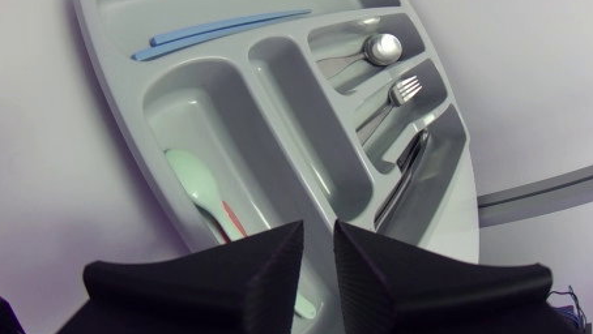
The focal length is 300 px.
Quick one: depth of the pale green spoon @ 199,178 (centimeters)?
15.7 centimeters
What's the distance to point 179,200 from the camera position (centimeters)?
12.5 centimeters
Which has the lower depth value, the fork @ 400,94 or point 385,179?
point 385,179
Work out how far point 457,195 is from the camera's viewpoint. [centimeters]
42.9 centimeters
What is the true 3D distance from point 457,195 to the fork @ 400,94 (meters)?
0.211 meters
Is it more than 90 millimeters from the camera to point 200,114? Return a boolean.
true
